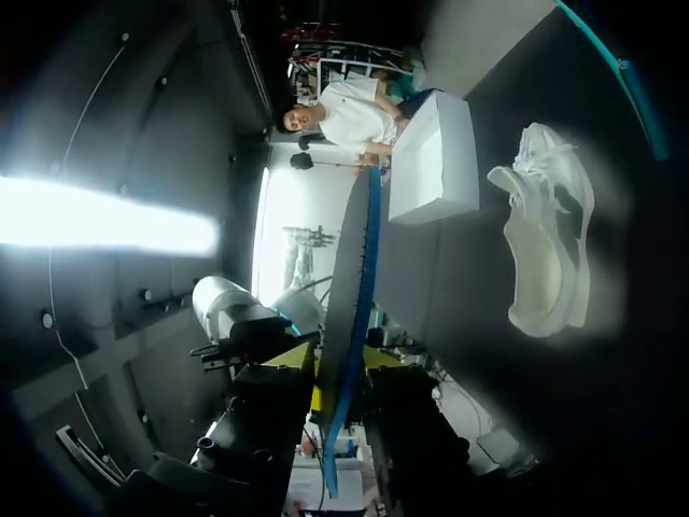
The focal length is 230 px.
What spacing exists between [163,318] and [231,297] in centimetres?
280.1

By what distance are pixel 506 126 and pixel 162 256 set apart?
3.200m

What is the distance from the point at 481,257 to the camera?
399 millimetres

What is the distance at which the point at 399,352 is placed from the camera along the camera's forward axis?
6.277 ft

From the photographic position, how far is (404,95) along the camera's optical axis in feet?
7.470

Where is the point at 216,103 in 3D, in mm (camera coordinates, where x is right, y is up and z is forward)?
(-1897, 2485, 2580)

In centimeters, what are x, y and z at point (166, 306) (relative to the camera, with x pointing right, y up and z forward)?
(-220.2, -58.2, 229.1)

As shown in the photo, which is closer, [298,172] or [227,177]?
[227,177]

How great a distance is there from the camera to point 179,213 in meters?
2.526

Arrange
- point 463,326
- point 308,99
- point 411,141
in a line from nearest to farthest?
point 463,326 → point 411,141 → point 308,99

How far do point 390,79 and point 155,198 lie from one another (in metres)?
3.442

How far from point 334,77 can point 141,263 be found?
3.639m

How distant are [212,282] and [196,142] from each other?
11.010 feet

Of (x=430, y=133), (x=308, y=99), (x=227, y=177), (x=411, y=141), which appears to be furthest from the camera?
(x=227, y=177)

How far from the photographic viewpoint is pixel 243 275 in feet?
14.460

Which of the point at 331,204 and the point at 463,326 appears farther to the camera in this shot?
the point at 331,204

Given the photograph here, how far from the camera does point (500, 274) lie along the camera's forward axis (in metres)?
0.338

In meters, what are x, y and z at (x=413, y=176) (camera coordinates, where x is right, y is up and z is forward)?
(0.257, 0.285, 0.694)

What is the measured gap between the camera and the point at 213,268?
3.706 m

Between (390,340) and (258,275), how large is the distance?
3.102 metres

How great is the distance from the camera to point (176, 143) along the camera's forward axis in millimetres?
2095

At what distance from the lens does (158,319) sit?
2.046 m

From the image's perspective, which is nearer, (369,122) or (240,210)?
(369,122)
